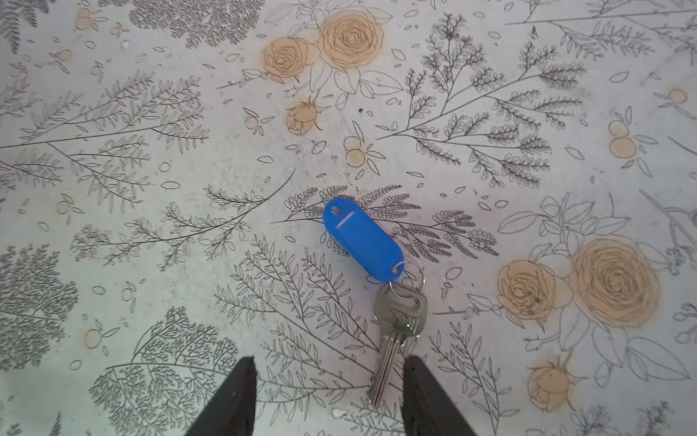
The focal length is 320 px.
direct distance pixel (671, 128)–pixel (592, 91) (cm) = 4.1
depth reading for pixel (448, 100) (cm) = 17.8
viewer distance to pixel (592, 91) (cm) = 17.6
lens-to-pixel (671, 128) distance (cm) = 17.2
